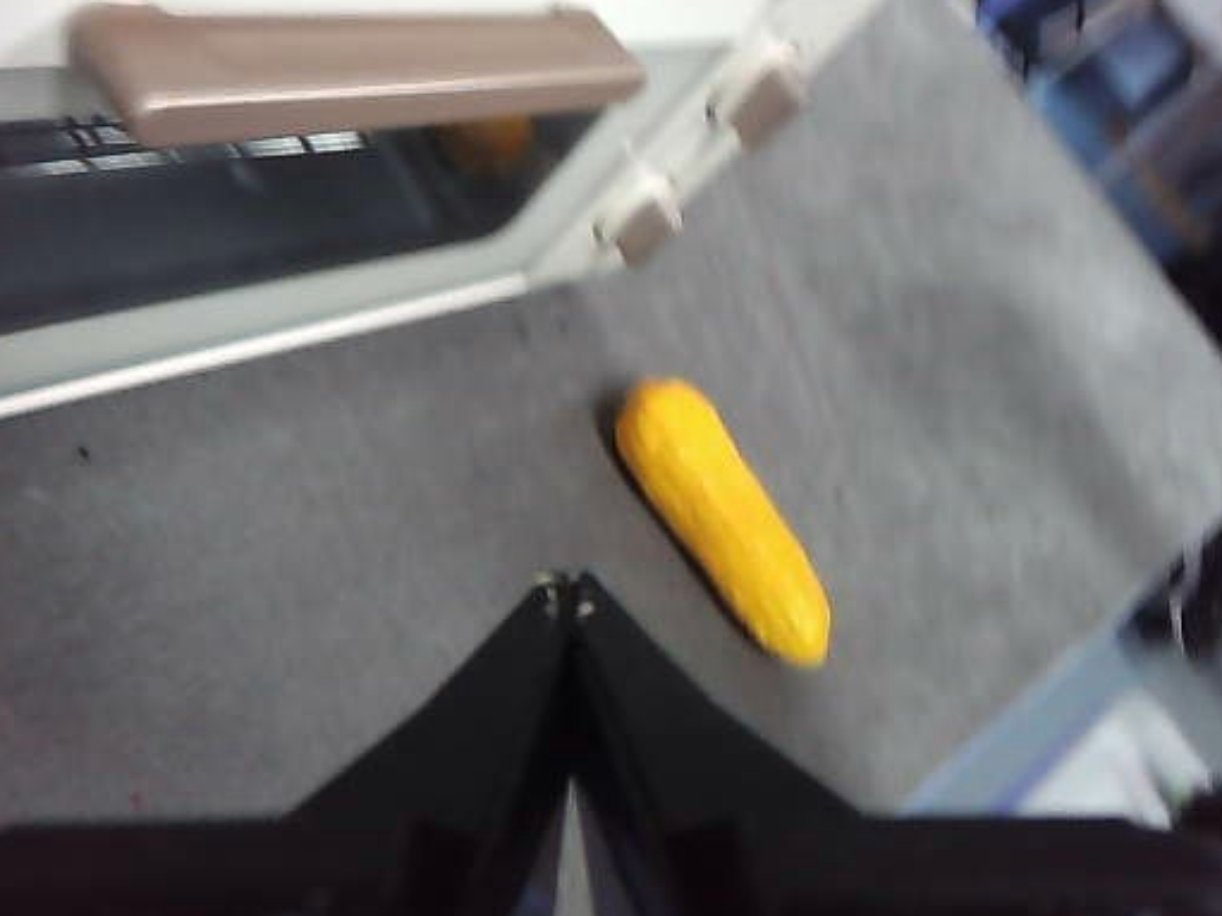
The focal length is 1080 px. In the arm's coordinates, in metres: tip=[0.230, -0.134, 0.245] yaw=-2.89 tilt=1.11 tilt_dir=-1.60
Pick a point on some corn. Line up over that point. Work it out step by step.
Corn: at (725, 522)
Spot straight below the gripper: below the image
Gap right in the image ≈ 0.186 m
Gap up in the image ≈ 0.182 m
Image right, in the arm's axes = (cos(yaw), sin(yaw)) = (cos(-2.89), sin(-2.89)) = (-0.969, -0.249)
Image up, in the arm's axes = (-sin(yaw), cos(yaw)) = (0.249, -0.969)
Move = gap right · image right + gap up · image up = 0.186 · (-0.969, -0.249) + 0.182 · (0.249, -0.969) = (-0.135, -0.223) m
New position = tip + move = (0.230, -0.134) + (-0.135, -0.223) = (0.095, -0.357) m
Distance to move = √((-0.135)² + (-0.223)²) = 0.261 m
Lined up before the move (within 0.02 m)? 0.261 ≥ 0.02, so no
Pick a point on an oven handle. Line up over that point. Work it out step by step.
Oven handle: at (359, 65)
Spot straight below the gripper: below the image
Gap right in the image ≈ -0.029 m
Gap up in the image ≈ 0.136 m
Image right, in the arm's axes = (cos(yaw), sin(yaw)) = (cos(-2.89), sin(-2.89)) = (-0.969, -0.249)
Image up, in the arm's axes = (-sin(yaw), cos(yaw)) = (0.249, -0.969)
Move = gap right · image right + gap up · image up = -0.029 · (-0.969, -0.249) + 0.136 · (0.249, -0.969) = (0.062, -0.125) m
New position = tip + move = (0.230, -0.134) + (0.062, -0.125) = (0.292, -0.259) m
Distance to move = √(0.062² + (-0.125)²) = 0.140 m
Lined up before the move (within 0.02 m)? 0.140 ≥ 0.02, so no
